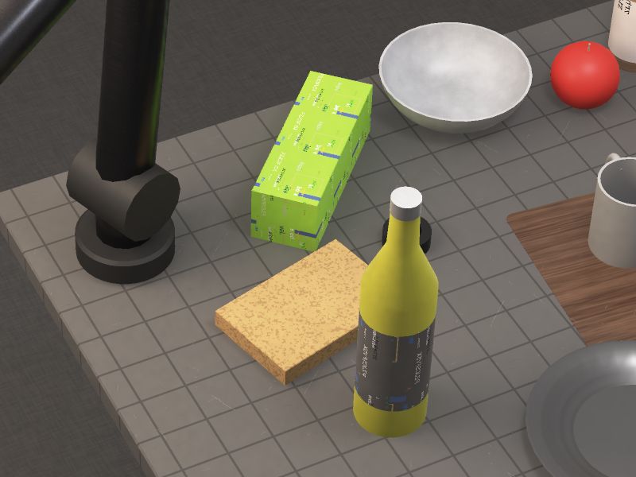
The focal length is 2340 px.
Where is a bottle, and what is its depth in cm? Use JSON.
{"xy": [396, 327], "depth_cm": 227.3}
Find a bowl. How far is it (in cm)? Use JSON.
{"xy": [455, 76], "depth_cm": 278.9}
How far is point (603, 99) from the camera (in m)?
2.731
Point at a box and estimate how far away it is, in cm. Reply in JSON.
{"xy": [299, 312], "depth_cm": 247.8}
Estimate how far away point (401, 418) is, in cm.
236.9
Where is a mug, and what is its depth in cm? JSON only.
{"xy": [614, 213], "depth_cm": 252.4}
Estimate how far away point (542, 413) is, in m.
2.398
